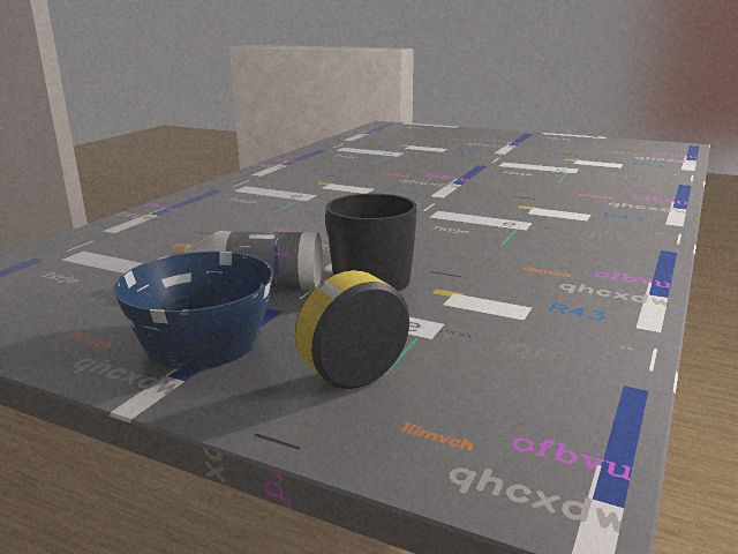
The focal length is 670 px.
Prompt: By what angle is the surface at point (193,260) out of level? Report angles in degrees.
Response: 76 degrees

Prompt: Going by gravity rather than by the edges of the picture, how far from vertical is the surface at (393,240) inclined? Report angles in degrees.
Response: 3 degrees

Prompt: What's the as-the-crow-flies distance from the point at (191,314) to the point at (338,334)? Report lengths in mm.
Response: 114 millimetres

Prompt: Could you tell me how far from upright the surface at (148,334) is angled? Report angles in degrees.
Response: 17 degrees

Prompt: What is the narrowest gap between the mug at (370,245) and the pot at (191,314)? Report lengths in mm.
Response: 89 millimetres

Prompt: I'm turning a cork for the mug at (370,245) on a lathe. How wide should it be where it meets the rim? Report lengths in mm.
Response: 84 millimetres

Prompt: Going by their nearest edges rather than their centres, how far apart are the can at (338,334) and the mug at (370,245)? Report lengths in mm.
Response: 116 millimetres

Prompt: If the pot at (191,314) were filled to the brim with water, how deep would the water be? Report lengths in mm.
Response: 55 millimetres

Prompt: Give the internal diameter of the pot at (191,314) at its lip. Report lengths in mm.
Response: 125 millimetres

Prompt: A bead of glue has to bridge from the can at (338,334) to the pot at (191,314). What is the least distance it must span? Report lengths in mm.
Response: 51 millimetres

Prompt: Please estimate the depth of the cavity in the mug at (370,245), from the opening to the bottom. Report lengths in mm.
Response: 77 millimetres

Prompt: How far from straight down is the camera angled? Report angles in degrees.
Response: 67 degrees

